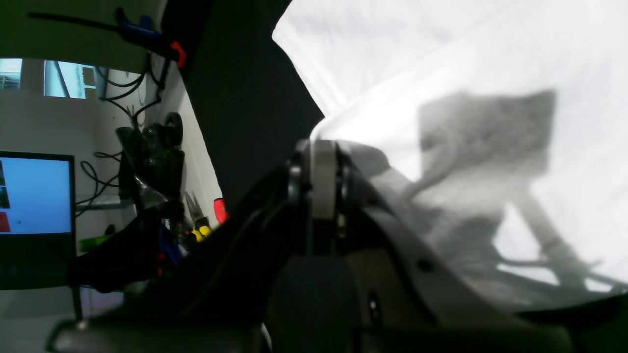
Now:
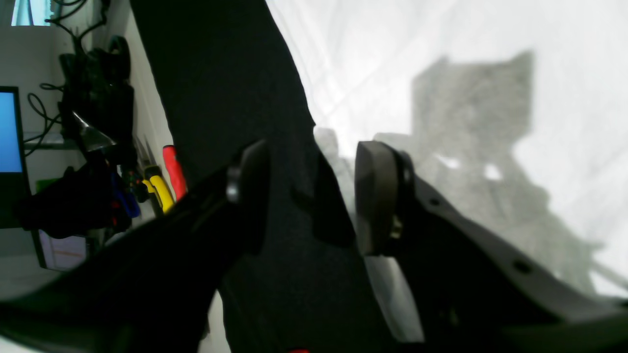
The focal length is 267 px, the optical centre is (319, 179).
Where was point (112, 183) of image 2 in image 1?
[159, 236]
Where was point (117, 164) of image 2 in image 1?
[166, 219]
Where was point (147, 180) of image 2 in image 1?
[196, 230]
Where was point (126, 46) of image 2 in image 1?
[180, 119]
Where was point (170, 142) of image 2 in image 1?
[220, 195]
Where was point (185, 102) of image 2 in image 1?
[234, 162]
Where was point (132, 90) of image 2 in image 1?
[182, 155]
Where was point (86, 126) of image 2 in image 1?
[145, 187]
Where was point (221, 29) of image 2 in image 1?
[268, 106]
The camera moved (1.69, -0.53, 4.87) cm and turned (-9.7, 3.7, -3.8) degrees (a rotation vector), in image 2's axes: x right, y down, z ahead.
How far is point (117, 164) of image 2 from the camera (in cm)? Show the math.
Same point in image 1: (166, 219)
Lens distortion: small
Without the rotation = (166, 219) rotated by (9.7, -3.7, 3.8) degrees = (143, 163)
Shift in x = 143 - 117 = 26 px
Pixels from centre = 143 - 319 = -176 px
Depth = (focal length · move right - pixels from centre · move ahead) / shift = (267 · 1.69 - (-176) · 4.87) / 26 = (451.23 - (-857.12)) / 26 = 1308.35 / 26 = 50.3 cm
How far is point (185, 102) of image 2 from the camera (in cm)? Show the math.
Same point in image 1: (234, 162)
Lens distortion: small
Without the rotation = (234, 162) rotated by (9.7, -3.7, 3.8) degrees = (215, 108)
Shift in x = 215 - 185 = 30 px
Pixels from centre = 215 - 319 = -104 px
Depth = (focal length · move right - pixels from centre · move ahead) / shift = (267 · 1.69 - (-104) · 4.87) / 30 = (451.23 - (-506.48)) / 30 = 957.71 / 30 = 31.9 cm
